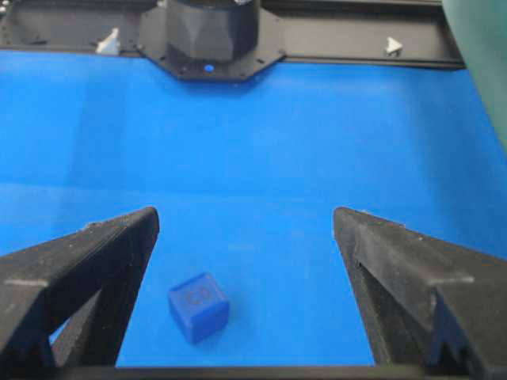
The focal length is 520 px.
The distance from the camera to the blue block at (200, 305) is 43.3 cm.
The physical width of the blue block at (200, 305) comes out to 4.6 cm.
